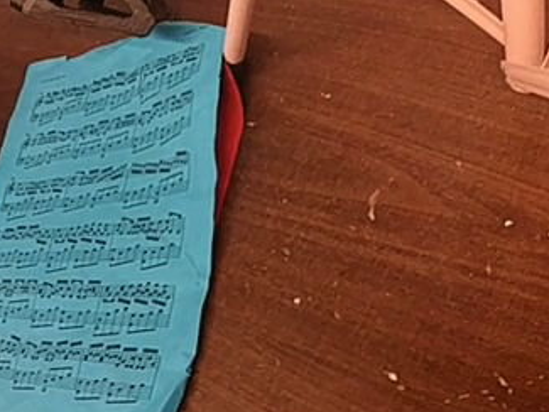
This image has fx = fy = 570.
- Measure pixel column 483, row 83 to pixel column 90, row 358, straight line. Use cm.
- 26.6 cm
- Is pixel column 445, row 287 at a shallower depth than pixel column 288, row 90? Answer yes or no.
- yes
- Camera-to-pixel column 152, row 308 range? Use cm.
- 30.2 cm
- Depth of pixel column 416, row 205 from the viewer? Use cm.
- 28.0 cm
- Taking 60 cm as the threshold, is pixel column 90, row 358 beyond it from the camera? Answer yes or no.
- no
